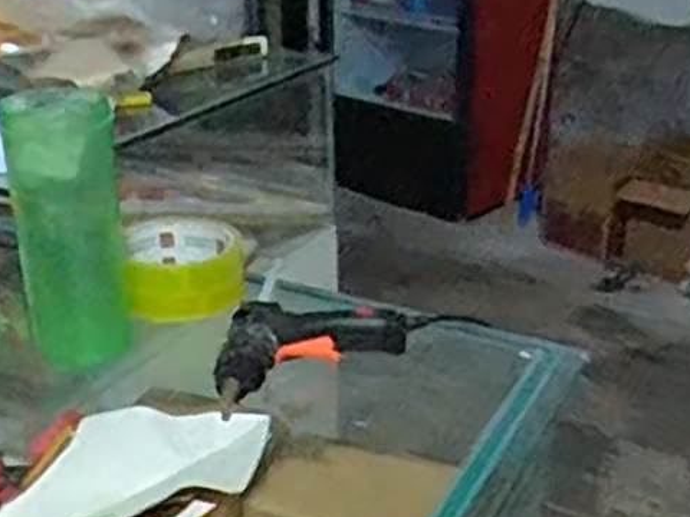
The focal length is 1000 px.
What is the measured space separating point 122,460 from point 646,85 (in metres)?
2.026

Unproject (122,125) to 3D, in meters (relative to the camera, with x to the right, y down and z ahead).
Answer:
(-0.254, -0.152, 1.129)

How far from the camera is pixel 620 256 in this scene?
2607mm

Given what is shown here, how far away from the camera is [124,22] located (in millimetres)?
1110

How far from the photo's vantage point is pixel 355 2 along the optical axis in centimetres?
261.4

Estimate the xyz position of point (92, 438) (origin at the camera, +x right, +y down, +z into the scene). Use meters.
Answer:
(-0.129, 0.092, 0.503)

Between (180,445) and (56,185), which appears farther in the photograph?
(56,185)

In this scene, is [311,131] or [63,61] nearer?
[63,61]

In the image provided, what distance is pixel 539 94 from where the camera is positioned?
9.160 feet

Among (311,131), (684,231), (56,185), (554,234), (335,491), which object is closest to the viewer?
(56,185)

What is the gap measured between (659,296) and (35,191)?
213.8 cm

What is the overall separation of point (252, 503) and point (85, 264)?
0.184 m

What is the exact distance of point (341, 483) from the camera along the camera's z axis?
25.50 inches

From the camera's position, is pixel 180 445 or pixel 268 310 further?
pixel 268 310

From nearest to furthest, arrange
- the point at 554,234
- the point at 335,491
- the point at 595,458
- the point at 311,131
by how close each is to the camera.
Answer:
1. the point at 335,491
2. the point at 311,131
3. the point at 595,458
4. the point at 554,234

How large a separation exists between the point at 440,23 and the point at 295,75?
1103mm

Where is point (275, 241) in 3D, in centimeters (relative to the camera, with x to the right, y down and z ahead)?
(-8.6, -2.0, 122.2)

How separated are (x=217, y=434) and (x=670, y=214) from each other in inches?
82.16

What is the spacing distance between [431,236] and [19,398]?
2.099 metres

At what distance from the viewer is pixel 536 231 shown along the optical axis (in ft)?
9.147

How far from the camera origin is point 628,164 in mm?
2293

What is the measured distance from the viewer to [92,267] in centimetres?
60.3

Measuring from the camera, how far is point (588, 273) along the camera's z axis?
2.703 metres
